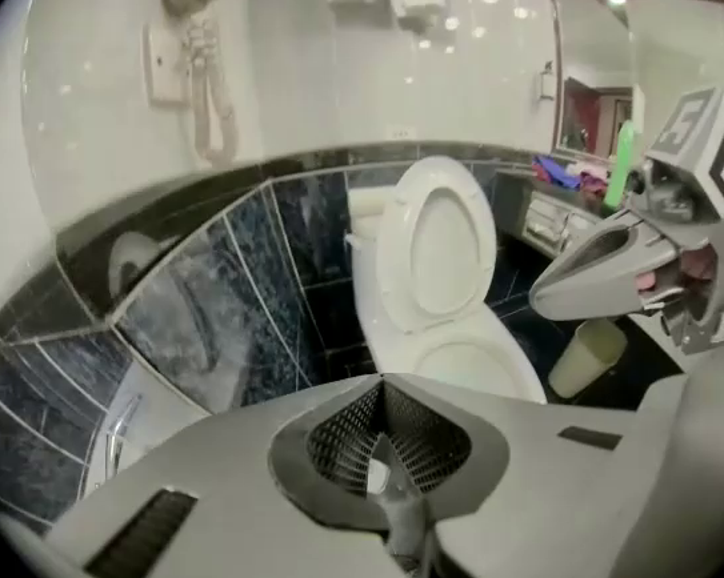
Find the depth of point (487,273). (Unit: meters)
0.520 m
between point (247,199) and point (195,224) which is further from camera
point (247,199)
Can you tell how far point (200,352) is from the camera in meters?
0.180 m
